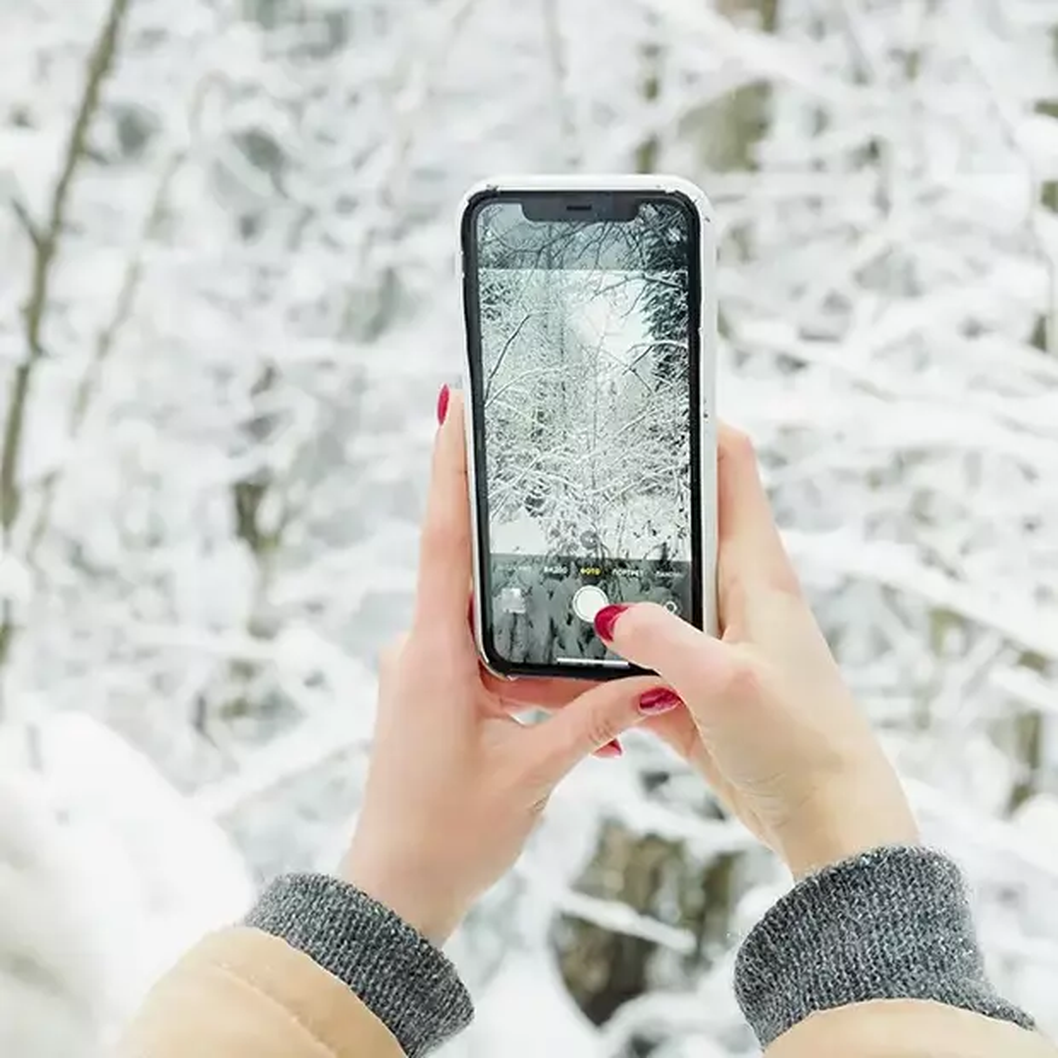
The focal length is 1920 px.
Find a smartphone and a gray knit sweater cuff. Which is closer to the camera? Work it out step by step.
Smartphone: at (589, 412), depth ≈ 61.7 cm
Gray knit sweater cuff: at (866, 944), depth ≈ 54.4 cm
Comparison: 54.4 < 61.7
Closer to the camera: gray knit sweater cuff
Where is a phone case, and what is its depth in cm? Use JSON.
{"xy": [703, 372], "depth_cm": 60.4}
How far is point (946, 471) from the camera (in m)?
0.752
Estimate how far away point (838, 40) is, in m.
0.742
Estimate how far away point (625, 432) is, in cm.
61.6
